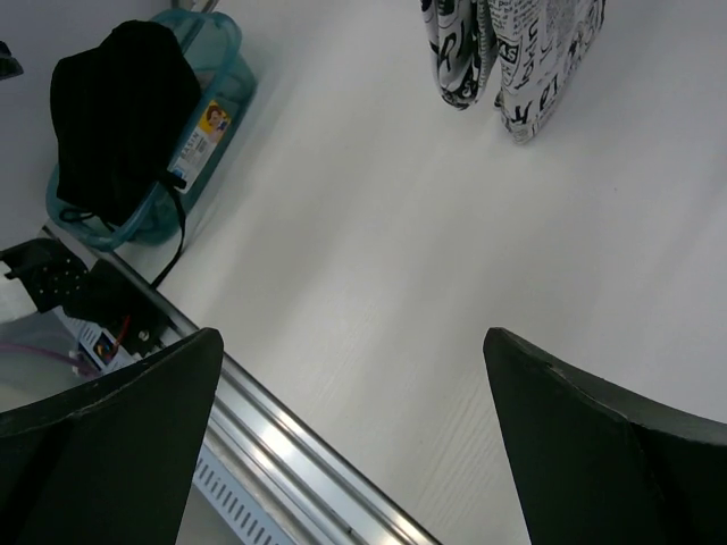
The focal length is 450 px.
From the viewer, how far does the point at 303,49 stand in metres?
0.63

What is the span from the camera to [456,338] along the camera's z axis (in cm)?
42.1

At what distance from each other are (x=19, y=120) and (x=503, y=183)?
0.74m

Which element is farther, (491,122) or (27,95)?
(27,95)

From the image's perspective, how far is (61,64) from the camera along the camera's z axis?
1.965 feet

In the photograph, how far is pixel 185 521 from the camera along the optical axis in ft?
1.62

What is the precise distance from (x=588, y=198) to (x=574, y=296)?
0.308 ft

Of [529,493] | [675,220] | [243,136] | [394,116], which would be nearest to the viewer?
[529,493]

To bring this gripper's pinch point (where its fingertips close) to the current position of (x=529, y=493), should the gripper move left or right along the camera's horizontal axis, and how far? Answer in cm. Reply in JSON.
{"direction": "right", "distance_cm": 4.6}

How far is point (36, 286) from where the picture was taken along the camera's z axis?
19.87 inches

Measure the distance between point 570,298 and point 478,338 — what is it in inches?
3.45

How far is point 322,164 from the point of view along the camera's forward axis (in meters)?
0.56

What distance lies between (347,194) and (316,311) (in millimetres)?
142

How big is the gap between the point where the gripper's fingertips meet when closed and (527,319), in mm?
291

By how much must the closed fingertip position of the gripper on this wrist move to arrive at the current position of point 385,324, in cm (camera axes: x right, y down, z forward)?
(2.6, 2.9, 30.7)

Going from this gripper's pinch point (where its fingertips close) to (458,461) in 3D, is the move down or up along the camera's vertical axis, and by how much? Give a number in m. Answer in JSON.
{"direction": "down", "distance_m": 0.143}

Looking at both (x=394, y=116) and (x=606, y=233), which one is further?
(x=394, y=116)

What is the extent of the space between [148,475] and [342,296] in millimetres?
391

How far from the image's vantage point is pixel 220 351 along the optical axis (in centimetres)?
15.1

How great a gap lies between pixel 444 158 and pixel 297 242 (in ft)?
0.65

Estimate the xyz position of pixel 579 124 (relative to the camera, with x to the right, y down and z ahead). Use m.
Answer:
(0.209, -0.147, 0.427)

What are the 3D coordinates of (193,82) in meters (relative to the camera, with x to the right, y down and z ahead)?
(-0.221, -0.252, 0.574)

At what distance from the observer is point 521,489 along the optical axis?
119 mm

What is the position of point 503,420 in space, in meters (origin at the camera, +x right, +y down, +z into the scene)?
(0.042, 0.043, 0.133)

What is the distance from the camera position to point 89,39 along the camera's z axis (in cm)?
70.8

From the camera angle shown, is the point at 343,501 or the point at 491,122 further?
the point at 491,122

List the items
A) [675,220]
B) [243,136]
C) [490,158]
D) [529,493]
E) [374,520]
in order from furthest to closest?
[243,136] → [490,158] → [374,520] → [675,220] → [529,493]
